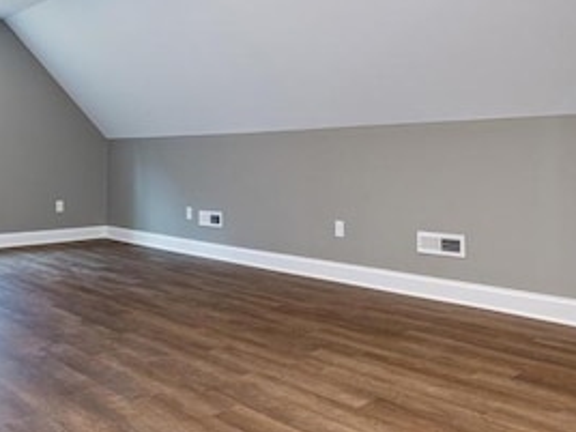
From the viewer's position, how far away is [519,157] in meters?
3.65

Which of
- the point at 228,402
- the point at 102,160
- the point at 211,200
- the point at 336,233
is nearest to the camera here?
the point at 228,402

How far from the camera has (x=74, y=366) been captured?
2678mm

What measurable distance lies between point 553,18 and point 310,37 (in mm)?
1480

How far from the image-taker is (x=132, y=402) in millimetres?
2291

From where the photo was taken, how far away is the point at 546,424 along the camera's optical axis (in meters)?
2.18

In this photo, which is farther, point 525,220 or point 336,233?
point 336,233

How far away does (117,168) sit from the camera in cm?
670

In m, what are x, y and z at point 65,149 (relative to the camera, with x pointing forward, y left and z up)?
(6.44, 2.46, 0.74)

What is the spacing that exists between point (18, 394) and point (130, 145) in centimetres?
449

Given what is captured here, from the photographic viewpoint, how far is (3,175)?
5981 millimetres

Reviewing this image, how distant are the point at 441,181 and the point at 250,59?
5.36 feet

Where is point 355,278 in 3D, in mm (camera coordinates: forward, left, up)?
(4499, -486, -448)

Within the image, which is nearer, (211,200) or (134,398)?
(134,398)

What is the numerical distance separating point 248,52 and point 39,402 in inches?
114

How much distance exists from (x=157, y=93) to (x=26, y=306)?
2.45 metres

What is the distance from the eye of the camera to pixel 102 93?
597 centimetres

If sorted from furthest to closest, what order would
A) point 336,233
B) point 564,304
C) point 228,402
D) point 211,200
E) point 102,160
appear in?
1. point 102,160
2. point 211,200
3. point 336,233
4. point 564,304
5. point 228,402

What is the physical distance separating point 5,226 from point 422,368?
485 cm

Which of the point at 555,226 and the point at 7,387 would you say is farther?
the point at 555,226

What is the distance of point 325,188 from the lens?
468 centimetres

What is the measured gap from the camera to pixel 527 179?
362cm

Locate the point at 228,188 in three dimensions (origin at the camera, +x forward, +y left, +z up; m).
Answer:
(5.44, 0.55, 0.27)
